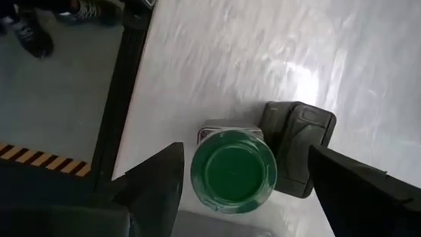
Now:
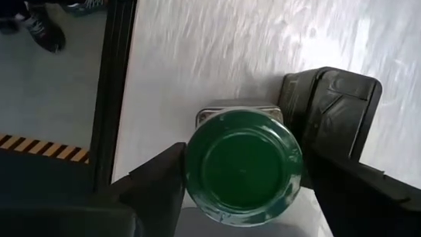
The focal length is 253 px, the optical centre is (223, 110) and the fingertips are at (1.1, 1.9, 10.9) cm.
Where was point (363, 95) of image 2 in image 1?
[322, 124]
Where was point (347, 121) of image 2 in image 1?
[310, 141]
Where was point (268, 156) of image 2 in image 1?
[252, 164]
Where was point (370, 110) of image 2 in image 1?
[327, 135]
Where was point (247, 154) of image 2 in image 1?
[239, 162]
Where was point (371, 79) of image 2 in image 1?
[329, 113]
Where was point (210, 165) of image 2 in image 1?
[211, 168]
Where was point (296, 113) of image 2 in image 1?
[274, 134]
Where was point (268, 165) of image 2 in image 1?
[252, 171]
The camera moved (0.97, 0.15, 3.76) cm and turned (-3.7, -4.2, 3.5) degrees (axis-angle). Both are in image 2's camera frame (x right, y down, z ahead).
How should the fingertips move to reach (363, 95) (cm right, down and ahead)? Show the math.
Match in image 1: (322, 124)
Lens distortion: small
Corrected for the turn = (322, 124) rotated by (3.7, 4.2, -3.5) degrees = (344, 101)
Disparity in x = 344 - 363 = -19 px
Pixels from centre = 344 - 223 = 121 px
Depth = (focal length * move right - pixels from centre * move ahead) / disparity = (253 * 0.97 - 121 * 3.76) / (-19) = (245.41 - 454.96) / (-19) = -209.55 / (-19) = 11.0 cm
Right of the camera = (x - centre x) * depth / focal length = (363 - 223) * 11.0 / 253 = 6.1 cm
Down from the camera = (y - centre y) * depth / focal length = (95 - 110) * 11.0 / 253 = -0.7 cm
Offset = (right, down, depth) - fingertips = (6.1, -0.7, 11.0) - (1.1, 1.9, 10.9) = (5.0, -2.6, 0.1) cm
Between the fingers? no
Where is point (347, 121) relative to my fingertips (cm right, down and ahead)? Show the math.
Match in image 1: (310, 141)
Lens distortion: small
Corrected for the turn = (310, 141) rotated by (3.7, 4.2, -3.5) degrees = (332, 119)
Disparity in x = 332 - 347 = -15 px
Pixels from centre = 332 - 223 = 109 px
Depth = (focal length * move right - pixels from centre * move ahead) / disparity = (253 * 0.97 - 109 * 3.76) / (-15) = (245.41 - 409.84) / (-15) = -164.43 / (-15) = 11.0 cm
Right of the camera = (x - centre x) * depth / focal length = (347 - 223) * 11.0 / 253 = 5.4 cm
Down from the camera = (y - centre y) * depth / focal length = (121 - 110) * 11.0 / 253 = 0.5 cm
Offset = (right, down, depth) - fingertips = (5.4, 0.5, 11.0) - (1.1, 1.9, 10.9) = (4.3, -1.4, 0.1) cm
Between the fingers? maybe
